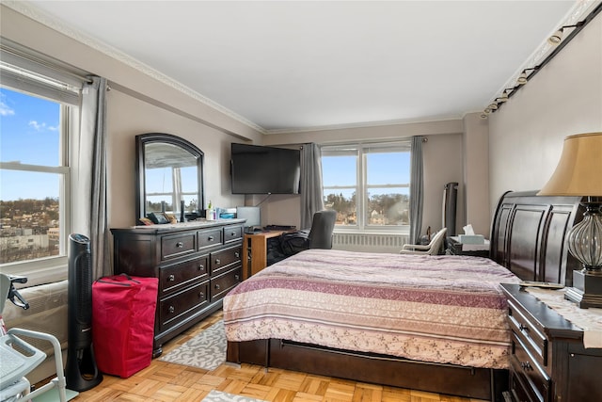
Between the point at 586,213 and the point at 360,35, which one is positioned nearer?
the point at 586,213

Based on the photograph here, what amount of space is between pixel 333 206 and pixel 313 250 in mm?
2268

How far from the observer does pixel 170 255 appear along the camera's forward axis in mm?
2812

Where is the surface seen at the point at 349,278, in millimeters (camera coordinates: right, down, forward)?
(363, 579, 2365)

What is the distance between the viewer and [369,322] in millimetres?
2096

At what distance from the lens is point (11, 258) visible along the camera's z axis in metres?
2.19

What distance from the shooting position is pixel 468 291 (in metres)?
2.03

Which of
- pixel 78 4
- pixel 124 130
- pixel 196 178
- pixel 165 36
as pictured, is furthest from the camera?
pixel 196 178

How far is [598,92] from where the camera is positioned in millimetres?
1920

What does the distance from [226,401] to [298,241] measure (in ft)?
9.68

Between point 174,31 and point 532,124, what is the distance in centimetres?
318

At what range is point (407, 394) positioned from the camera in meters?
2.09

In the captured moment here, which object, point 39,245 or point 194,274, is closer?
point 39,245

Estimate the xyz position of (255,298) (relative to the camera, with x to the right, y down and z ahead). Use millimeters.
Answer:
(-340, 729, 2352)

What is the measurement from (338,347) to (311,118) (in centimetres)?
355

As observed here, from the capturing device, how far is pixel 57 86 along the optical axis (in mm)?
2381

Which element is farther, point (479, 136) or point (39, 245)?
point (479, 136)

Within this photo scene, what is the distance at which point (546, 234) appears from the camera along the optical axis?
224cm

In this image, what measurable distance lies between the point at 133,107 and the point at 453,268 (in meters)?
3.32

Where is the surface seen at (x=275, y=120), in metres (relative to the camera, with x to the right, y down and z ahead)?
(-0.41, -1.28, 5.06)

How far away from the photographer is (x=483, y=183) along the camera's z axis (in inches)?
172

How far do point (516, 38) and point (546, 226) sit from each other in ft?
4.90

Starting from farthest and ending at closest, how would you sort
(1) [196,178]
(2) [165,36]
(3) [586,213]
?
(1) [196,178]
(2) [165,36]
(3) [586,213]
